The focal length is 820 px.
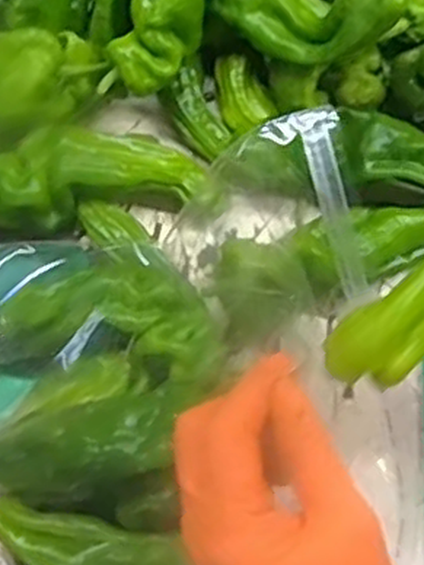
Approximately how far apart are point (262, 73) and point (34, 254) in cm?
19.2

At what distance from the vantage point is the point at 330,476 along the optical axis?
31.4 centimetres

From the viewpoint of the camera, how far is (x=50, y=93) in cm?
51.5

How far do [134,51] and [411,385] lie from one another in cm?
27.5

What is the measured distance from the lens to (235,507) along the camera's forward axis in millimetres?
297

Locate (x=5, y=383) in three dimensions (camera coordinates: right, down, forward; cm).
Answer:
(-13.1, 6.4, 51.9)

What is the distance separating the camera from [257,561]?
29.9 centimetres

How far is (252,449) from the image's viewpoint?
309mm

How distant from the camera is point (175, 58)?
50.9cm

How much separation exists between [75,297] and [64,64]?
0.152m

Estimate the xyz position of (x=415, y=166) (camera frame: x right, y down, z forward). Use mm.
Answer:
(123, -70, 496)

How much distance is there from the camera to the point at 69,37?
0.521 metres

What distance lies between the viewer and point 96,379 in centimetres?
47.5

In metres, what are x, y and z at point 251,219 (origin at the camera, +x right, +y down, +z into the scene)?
(0.026, -0.043, 0.554)

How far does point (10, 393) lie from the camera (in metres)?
0.518

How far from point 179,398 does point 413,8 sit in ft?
0.895
